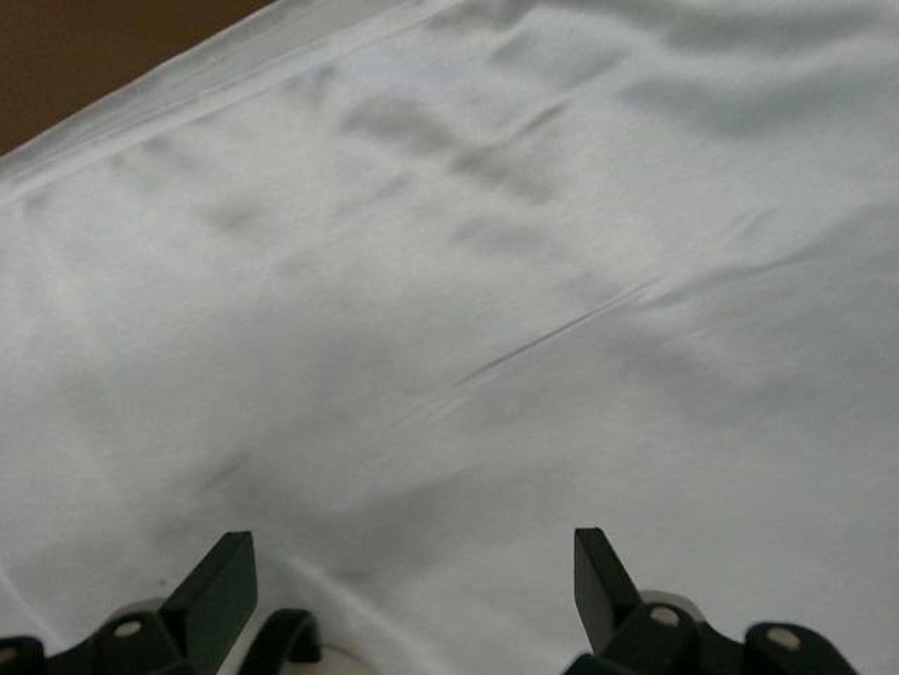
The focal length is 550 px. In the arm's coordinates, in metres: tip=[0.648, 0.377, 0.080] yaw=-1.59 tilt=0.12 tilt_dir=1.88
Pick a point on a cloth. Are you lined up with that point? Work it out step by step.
Cloth: pixel (460, 284)
Where the gripper would land: (447, 446)
Error right in the image: about 0.007 m
Error up in the image: about 0.071 m
Image right, in the arm's axes = (cos(yaw), sin(yaw)) = (cos(-1.59), sin(-1.59)) = (-0.019, -1.000)
Image up, in the arm's axes = (-sin(yaw), cos(yaw)) = (1.000, -0.019)
Move = error right * image right + error up * image up = 0.007 * (-0.019, -1.000) + 0.071 * (1.000, -0.019) = (0.071, -0.008) m
New position = tip + move = (0.648, 0.377) + (0.071, -0.008) = (0.719, 0.369) m
Length of the move = sqrt(0.071^2 + (-0.008)^2) = 0.071 m
Lined up (within 0.02 m)? 0.071 >= 0.02, so no
